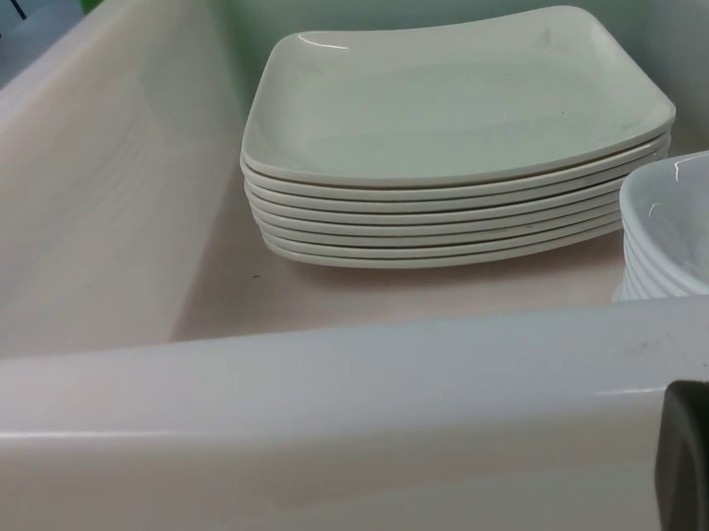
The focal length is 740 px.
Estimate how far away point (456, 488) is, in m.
0.145
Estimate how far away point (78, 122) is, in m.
0.326
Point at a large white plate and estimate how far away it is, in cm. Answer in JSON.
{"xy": [500, 99], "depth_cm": 48.1}
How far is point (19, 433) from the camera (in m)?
0.139
